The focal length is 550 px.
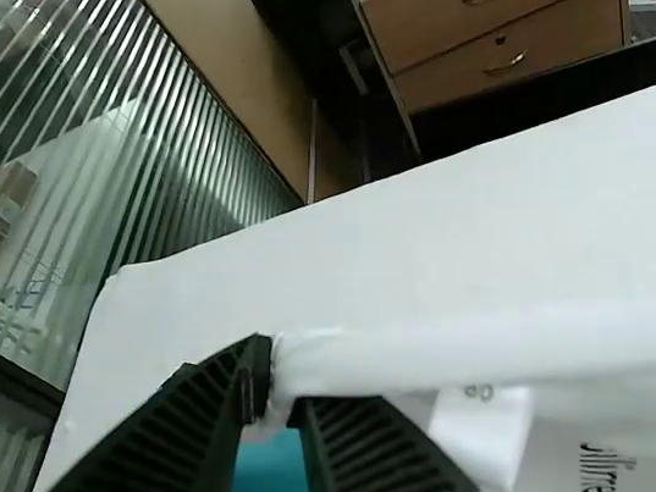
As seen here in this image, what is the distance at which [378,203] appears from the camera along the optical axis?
598mm

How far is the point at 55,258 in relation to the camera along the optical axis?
761mm

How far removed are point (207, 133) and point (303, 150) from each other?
39.7cm

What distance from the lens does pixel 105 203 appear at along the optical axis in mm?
887

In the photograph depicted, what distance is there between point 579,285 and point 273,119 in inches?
47.00

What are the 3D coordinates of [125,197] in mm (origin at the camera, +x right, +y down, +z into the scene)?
(-347, -84, 933)

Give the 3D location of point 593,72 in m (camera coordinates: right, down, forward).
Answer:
(0.533, -0.349, 1.152)

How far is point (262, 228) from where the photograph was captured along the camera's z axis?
66.2 centimetres

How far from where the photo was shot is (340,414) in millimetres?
104

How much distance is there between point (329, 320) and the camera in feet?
1.719

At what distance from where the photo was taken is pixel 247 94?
1.445m

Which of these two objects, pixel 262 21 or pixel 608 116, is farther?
pixel 262 21

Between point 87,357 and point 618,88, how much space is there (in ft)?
3.674

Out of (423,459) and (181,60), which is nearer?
(423,459)

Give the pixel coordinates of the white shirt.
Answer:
[500, 349]

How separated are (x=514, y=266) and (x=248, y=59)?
1266 mm

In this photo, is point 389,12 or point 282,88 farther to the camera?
point 282,88

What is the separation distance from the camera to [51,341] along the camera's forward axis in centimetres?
70.1
